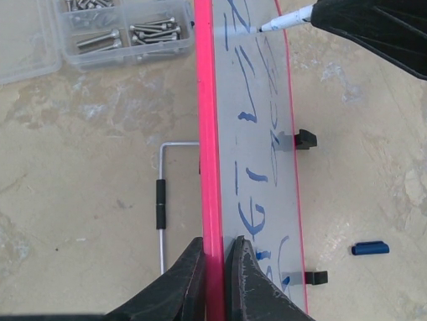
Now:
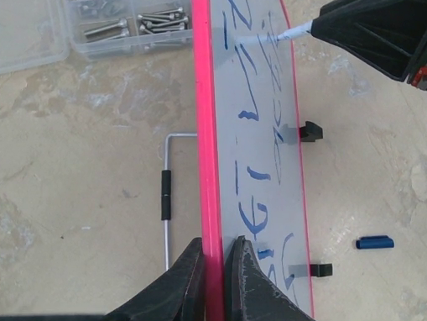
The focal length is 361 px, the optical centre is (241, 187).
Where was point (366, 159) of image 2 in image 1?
[359, 165]
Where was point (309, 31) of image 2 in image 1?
moved
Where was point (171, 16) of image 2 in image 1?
[163, 26]
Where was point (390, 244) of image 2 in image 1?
[385, 250]
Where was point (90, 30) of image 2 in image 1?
[82, 41]
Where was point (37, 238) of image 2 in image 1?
[31, 250]
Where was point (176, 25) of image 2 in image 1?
[169, 35]
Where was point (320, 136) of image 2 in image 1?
[314, 144]
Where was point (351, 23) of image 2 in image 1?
moved
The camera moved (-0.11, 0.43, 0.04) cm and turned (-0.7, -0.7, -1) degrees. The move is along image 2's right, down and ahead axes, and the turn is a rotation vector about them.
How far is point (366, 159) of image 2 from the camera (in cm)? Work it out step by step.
Match in image 1: (359, 165)
Lens distortion: small
Corrected for the turn = (359, 165) rotated by (0.7, 0.7, 1) degrees = (364, 163)
Shift in y = 163 - 159 = 4 px, too small to triangulate
Estimated depth ~ 42.7 cm
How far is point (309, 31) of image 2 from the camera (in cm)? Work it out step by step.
Match in image 1: it moved, so can't triangulate
Estimated depth ~ 28.0 cm
